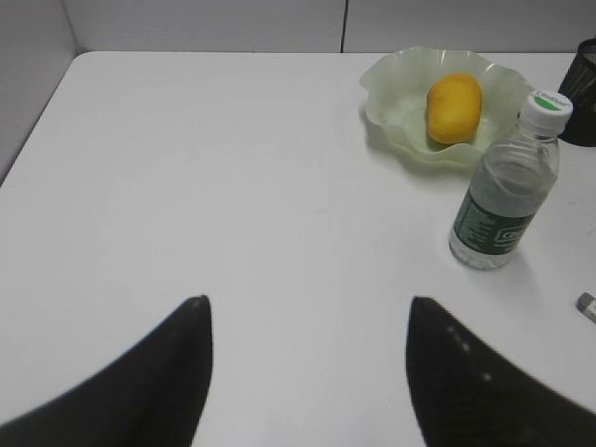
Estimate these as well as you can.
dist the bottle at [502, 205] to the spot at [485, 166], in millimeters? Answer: 34mm
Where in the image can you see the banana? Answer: I can't see the banana here.
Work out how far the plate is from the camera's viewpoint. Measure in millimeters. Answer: 588mm
